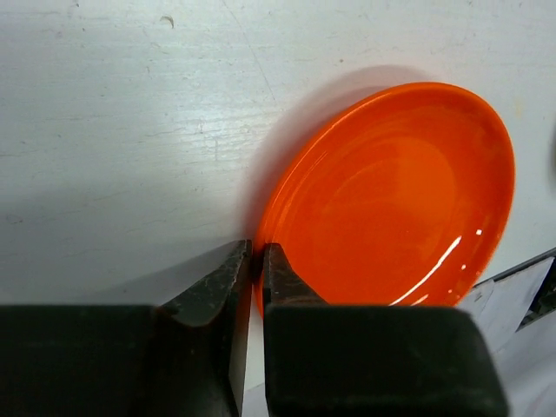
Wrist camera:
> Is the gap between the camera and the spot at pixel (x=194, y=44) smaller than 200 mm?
Yep
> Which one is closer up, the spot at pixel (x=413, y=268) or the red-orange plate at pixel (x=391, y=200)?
Comparing the spot at pixel (x=413, y=268) and the red-orange plate at pixel (x=391, y=200), the smaller distance from the camera belongs to the red-orange plate at pixel (x=391, y=200).
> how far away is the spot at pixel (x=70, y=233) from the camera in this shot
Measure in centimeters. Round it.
The distance from the camera to the spot at pixel (x=70, y=233) is 12 cm.
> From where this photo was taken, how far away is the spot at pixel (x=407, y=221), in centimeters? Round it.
In camera coordinates, the spot at pixel (x=407, y=221) has a depth of 19 cm.
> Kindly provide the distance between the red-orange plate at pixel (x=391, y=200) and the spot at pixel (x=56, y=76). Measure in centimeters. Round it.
Measured in 3D, the distance from the red-orange plate at pixel (x=391, y=200) to the spot at pixel (x=56, y=76) is 15 cm.
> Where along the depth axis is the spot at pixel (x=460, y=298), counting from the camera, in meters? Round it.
The depth of the spot at pixel (x=460, y=298) is 0.22 m.
